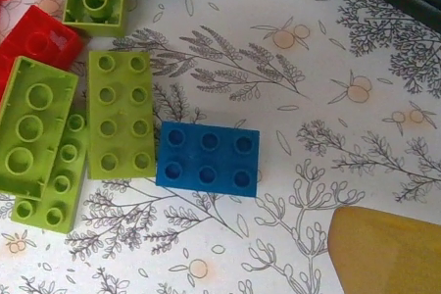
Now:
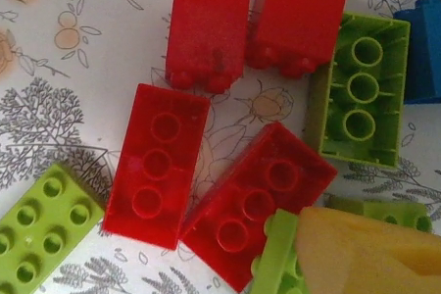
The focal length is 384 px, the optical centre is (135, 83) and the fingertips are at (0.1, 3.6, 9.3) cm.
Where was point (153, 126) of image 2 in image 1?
out of view
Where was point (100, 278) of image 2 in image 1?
out of view
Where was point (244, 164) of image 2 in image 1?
[8, 38]
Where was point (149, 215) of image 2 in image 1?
out of view
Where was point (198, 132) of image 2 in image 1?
out of view
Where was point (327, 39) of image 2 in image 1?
out of view
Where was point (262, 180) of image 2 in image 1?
[23, 49]
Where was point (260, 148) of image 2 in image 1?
[20, 26]
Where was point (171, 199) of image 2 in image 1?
out of view
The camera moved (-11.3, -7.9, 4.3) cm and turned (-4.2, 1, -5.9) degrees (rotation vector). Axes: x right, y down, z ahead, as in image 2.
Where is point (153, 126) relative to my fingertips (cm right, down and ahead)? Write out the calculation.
Same point in image 1: out of view, so can't triangulate
Depth: about 16.4 cm
Right of the camera = (x - centre x) * depth / focal length = (153 - 135) * 16.4 / 384 = 0.8 cm
Down from the camera = (y - centre y) * depth / focal length = (126 - 83) * 16.4 / 384 = 1.8 cm
From the fingertips = (right, down, depth) - fingertips = (0.8, 1.8, 16.4) - (0.1, 3.6, 9.3) = (0.7, -1.8, 7.1) cm
Between the fingers? no
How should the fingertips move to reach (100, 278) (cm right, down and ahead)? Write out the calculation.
Same point in image 1: out of view, so can't triangulate
Depth: about 17.6 cm
Right of the camera: about -1.6 cm
Down from the camera: about 9.1 cm
From the fingertips = (right, down, depth) - fingertips = (-1.6, 9.1, 17.6) - (0.1, 3.6, 9.3) = (-1.7, 5.5, 8.3) cm
Between the fingers? no
